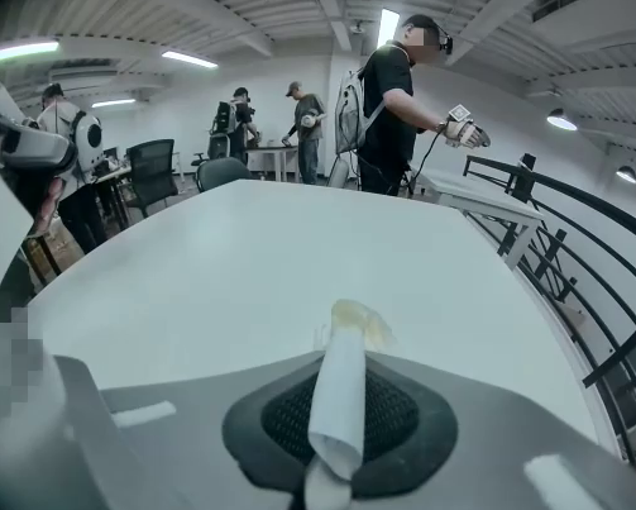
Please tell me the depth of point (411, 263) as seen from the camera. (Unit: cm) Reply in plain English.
Roughly 18.8 cm from the viewpoint.

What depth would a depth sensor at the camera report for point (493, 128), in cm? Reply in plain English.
About 214.9 cm from the camera.

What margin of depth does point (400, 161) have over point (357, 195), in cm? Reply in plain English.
About 43.8 cm further away.

